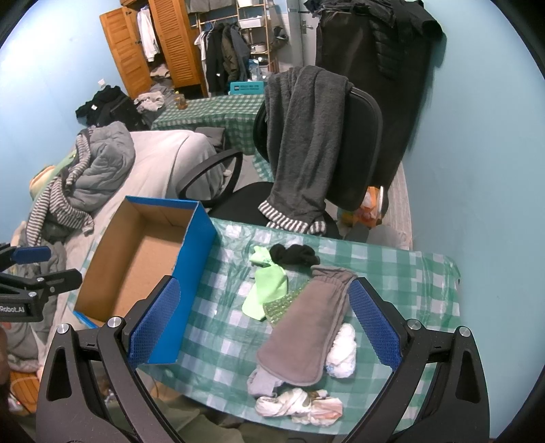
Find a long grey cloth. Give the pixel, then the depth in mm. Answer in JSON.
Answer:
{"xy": [306, 320], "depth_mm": 287}

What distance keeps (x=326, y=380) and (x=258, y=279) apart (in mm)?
231

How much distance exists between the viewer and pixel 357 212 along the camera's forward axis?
0.913m

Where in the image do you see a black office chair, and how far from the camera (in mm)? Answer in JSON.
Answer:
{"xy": [360, 146], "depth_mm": 479}

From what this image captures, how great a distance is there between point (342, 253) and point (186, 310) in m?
0.327

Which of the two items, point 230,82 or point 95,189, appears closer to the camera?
point 95,189

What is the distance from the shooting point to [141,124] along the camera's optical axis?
5.605 feet

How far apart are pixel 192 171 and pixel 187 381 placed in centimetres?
64.6

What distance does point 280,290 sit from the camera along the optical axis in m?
0.367

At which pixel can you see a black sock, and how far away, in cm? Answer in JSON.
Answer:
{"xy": [294, 256], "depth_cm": 37.8}

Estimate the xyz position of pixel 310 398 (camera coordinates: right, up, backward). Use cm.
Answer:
(7.5, -28.5, -24.1)

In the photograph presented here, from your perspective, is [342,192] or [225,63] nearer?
[342,192]

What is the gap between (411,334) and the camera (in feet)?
0.184

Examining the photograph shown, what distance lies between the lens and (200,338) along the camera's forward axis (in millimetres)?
339

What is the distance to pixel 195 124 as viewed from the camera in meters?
1.555

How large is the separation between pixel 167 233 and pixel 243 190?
1.379 feet

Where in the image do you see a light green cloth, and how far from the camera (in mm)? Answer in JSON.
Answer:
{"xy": [267, 288], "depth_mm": 370}

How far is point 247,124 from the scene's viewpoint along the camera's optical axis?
1.466 metres

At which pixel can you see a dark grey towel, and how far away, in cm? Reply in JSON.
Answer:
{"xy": [302, 143], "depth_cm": 60.4}

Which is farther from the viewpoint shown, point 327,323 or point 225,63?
point 225,63

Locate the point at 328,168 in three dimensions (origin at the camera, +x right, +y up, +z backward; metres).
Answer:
(0.189, 0.154, -0.586)

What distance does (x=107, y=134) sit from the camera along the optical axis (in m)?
1.047
